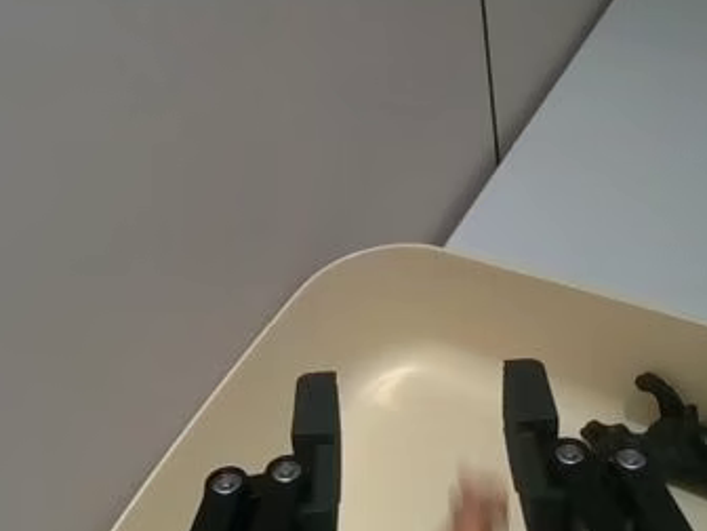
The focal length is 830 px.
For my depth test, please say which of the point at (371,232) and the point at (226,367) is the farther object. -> point at (371,232)
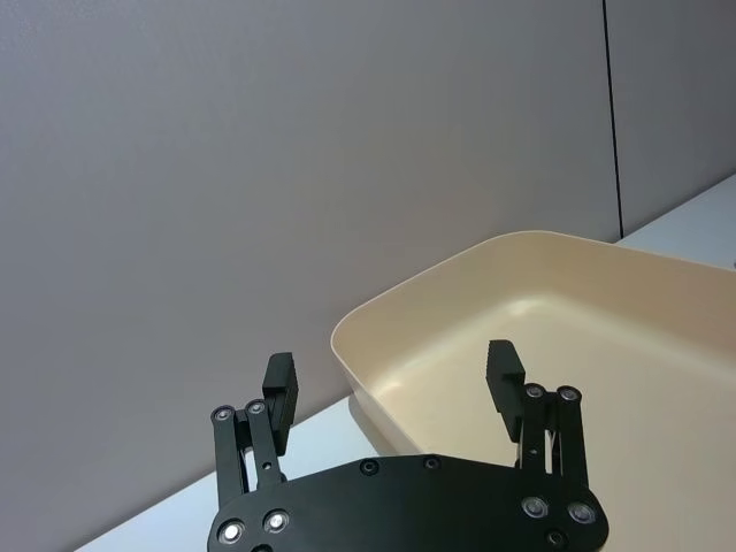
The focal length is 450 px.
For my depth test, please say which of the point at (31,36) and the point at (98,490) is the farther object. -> point at (98,490)
